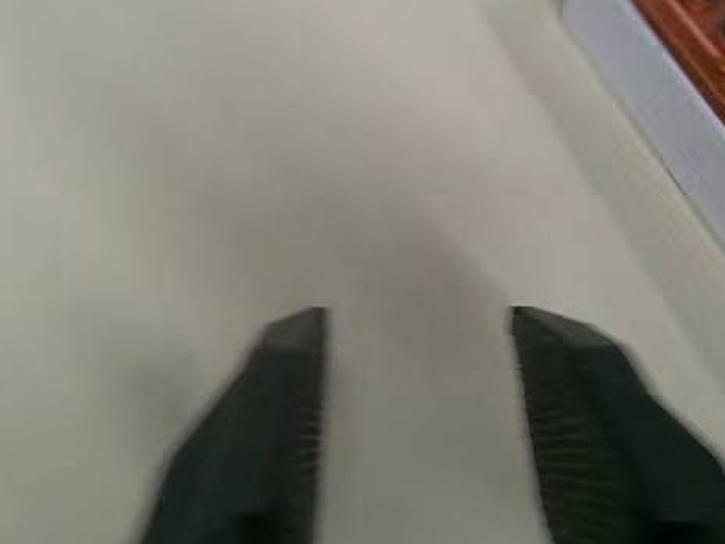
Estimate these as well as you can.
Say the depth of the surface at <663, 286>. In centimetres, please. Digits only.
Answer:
13.3
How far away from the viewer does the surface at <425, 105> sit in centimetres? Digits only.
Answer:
14.3
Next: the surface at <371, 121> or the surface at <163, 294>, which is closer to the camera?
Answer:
surface at <163, 294>
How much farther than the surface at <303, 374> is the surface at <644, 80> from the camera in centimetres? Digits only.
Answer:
6.6
